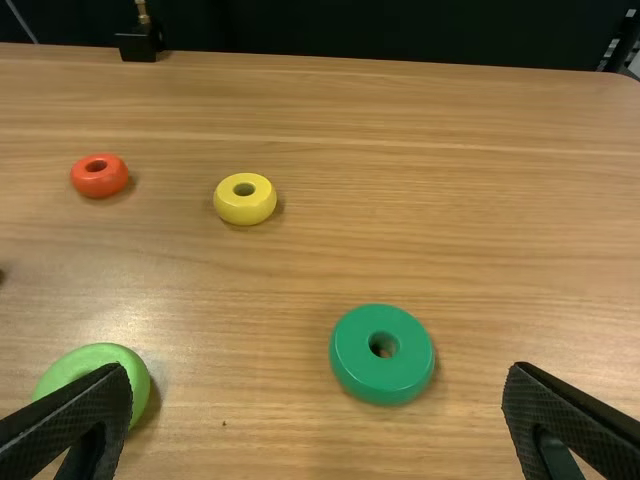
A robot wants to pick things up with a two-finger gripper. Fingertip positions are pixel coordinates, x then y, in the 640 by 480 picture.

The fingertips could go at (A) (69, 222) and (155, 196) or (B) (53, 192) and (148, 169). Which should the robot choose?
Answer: B

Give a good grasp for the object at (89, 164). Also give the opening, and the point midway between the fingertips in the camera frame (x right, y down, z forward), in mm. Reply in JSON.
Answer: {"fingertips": [[61, 195], [142, 171]], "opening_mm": 65, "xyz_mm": [-177, -50, 324]}

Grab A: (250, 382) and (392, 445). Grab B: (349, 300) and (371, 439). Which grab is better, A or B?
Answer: B

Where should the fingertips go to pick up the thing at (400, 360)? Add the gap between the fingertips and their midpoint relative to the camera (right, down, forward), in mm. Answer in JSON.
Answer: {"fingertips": [[313, 335], [447, 386]], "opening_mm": 79, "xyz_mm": [36, 67, 220]}

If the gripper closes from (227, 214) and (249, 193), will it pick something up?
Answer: No

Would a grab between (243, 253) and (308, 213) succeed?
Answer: No

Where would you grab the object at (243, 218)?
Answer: [[202, 209], [289, 201]]

